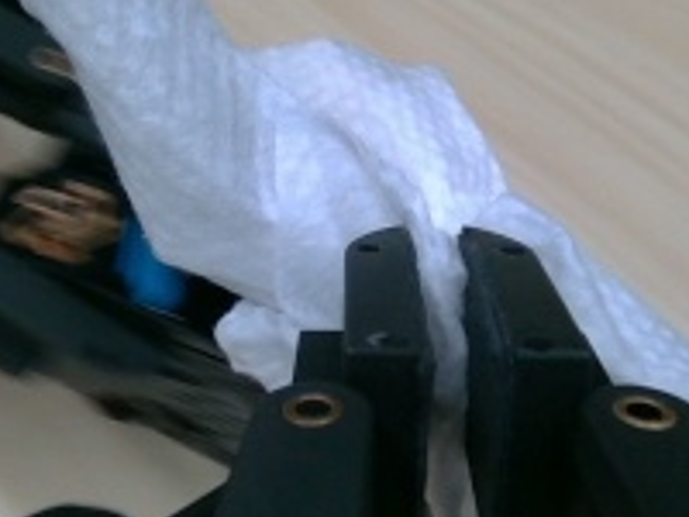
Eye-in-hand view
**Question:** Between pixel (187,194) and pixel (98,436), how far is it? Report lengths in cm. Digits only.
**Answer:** 9.6

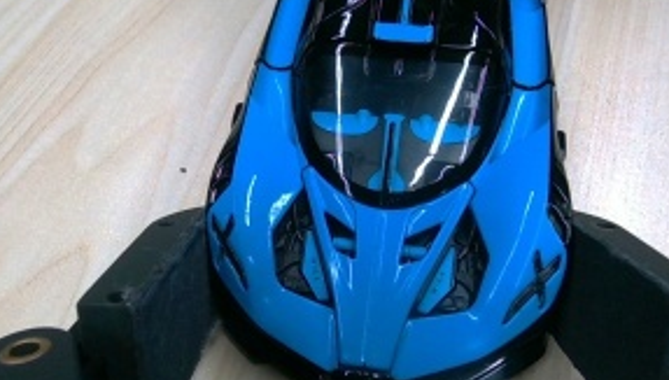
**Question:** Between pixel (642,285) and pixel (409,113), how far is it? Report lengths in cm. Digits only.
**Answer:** 4.3

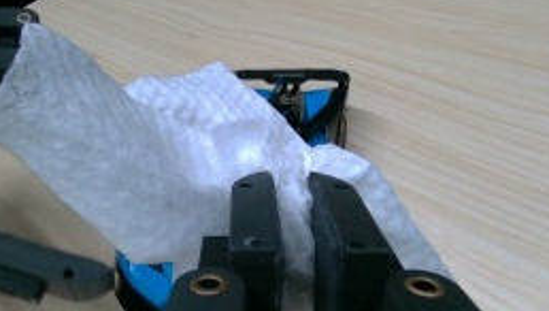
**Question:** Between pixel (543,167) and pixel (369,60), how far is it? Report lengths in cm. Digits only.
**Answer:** 11.8

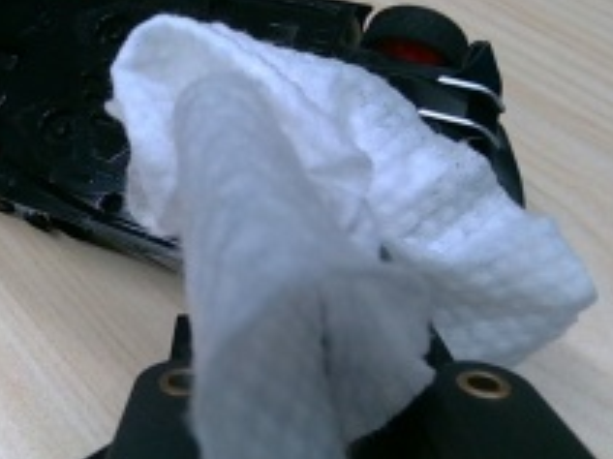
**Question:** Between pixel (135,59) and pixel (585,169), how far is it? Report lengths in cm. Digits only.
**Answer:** 12.7

